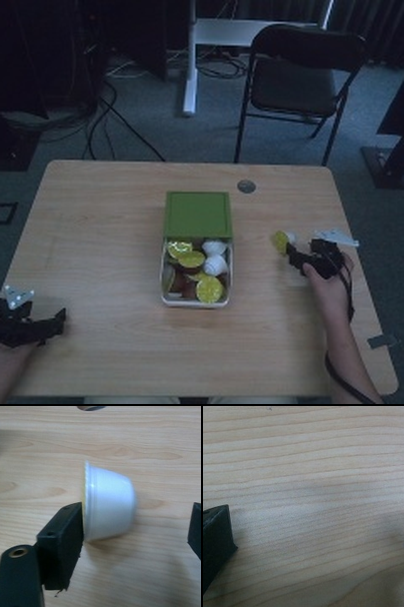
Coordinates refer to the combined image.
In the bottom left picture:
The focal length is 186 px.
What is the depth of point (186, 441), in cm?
18.9
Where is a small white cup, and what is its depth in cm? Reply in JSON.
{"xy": [108, 508], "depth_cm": 11.2}
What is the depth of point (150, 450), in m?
0.185
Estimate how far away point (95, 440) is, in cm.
20.6
